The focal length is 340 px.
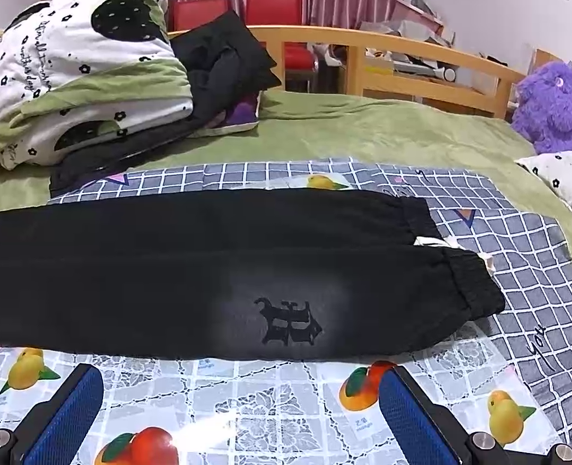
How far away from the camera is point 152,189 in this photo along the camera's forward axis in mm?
598

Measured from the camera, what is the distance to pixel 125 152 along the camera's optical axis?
0.664 m

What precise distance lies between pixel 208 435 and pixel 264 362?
98mm

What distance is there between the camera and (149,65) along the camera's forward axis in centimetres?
63.1

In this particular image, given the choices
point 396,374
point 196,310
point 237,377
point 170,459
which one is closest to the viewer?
point 396,374

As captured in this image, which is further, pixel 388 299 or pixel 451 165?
pixel 451 165

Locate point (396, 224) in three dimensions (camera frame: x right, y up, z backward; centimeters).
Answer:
(17.5, 1.5, -51.2)

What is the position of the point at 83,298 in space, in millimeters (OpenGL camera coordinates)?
(-248, -76, -355)

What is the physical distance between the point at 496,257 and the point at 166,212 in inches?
21.58

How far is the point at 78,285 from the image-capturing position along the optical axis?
36.7 cm

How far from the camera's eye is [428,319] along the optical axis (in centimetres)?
35.6

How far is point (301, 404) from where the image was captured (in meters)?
0.294

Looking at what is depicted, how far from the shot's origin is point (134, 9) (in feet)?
1.967

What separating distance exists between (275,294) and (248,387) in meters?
0.108

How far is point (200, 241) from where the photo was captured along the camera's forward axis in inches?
18.45

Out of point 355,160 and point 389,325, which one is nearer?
point 389,325

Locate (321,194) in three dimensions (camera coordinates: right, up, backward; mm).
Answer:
(60, 63, -562)

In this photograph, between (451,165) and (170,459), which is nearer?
(170,459)

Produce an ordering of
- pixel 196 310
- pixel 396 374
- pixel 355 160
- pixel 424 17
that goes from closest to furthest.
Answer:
pixel 396 374 → pixel 196 310 → pixel 355 160 → pixel 424 17

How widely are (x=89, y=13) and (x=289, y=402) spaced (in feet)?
2.755

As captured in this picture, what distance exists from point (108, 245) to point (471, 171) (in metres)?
0.813

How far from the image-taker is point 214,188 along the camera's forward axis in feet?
1.989

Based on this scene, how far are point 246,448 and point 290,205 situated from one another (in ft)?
1.214
